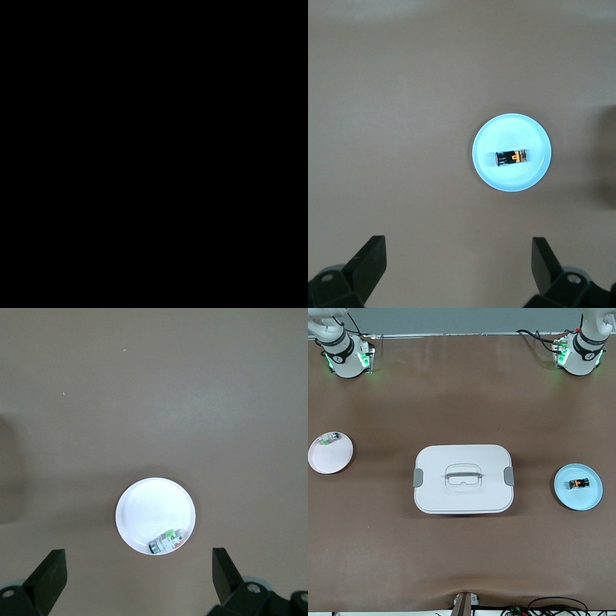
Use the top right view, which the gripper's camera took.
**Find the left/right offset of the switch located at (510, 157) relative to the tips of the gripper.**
right 94 mm

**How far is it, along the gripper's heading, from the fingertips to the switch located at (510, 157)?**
roughly 413 mm

